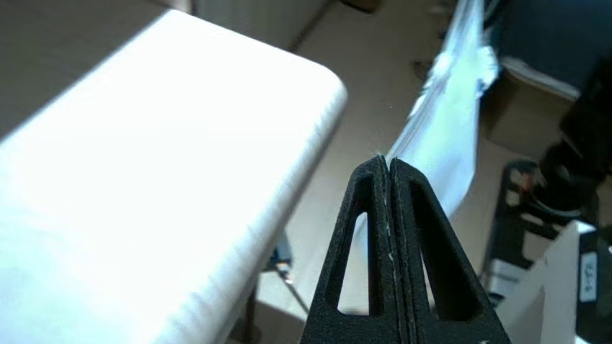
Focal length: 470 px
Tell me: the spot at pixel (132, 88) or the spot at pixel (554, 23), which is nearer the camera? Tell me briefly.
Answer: The spot at pixel (132, 88), I think.
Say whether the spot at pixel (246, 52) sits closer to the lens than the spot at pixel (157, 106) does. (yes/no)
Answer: no
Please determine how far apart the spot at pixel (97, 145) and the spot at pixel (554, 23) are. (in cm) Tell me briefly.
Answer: The distance is about 122.6 cm.
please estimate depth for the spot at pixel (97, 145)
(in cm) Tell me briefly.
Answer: Around 38.7 cm.
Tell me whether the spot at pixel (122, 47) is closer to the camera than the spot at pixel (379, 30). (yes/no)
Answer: yes
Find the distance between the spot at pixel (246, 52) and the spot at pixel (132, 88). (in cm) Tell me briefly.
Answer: Somewhere around 12.2 cm.
